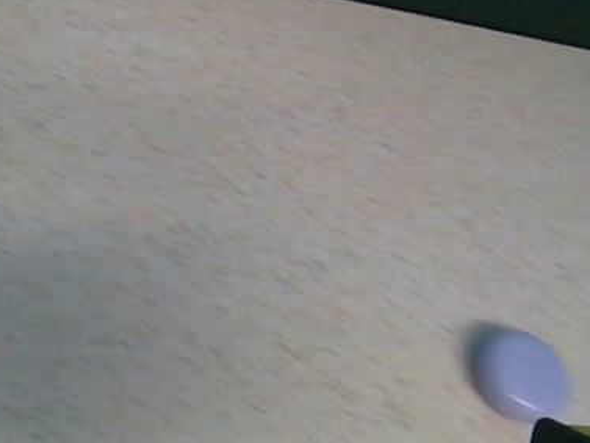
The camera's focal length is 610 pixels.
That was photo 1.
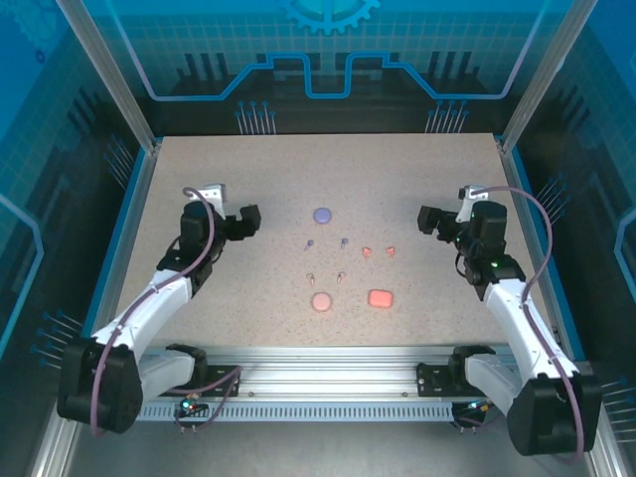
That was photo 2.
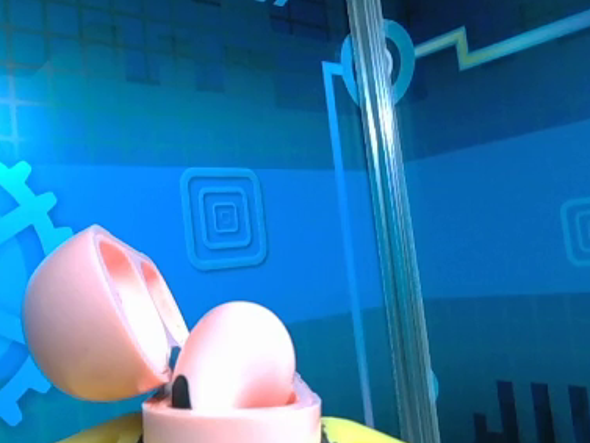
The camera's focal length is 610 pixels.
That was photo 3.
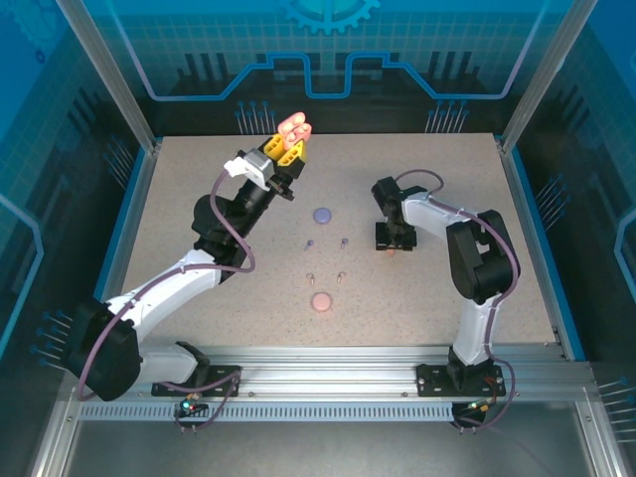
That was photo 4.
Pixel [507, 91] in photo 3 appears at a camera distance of 76.8 cm.
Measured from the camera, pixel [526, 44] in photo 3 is 74.9 cm away.
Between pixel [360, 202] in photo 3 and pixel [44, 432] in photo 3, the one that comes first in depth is pixel [44, 432] in photo 3.
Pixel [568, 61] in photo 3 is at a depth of 71.7 cm.
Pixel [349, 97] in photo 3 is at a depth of 87.7 cm.
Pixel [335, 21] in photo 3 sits 87.9 cm from the camera.
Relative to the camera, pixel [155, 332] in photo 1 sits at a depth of 28.6 cm.
